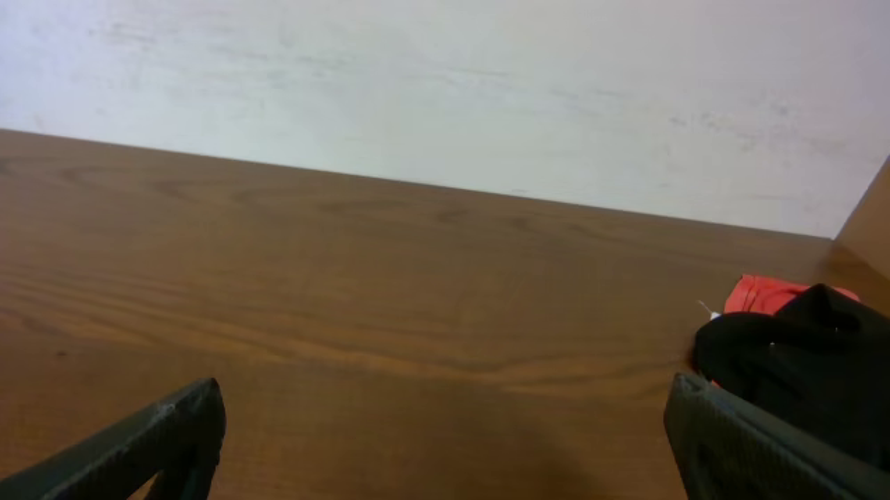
Input: Tell me the sideways offset of the black garment at [805, 353] relative to the end effector. Roughly is fine.
Output: Right 268 millimetres.
Input: Could you estimate how far the black garment at [805, 353] is from the camera? Roughly is fine.
Output: About 330 millimetres.
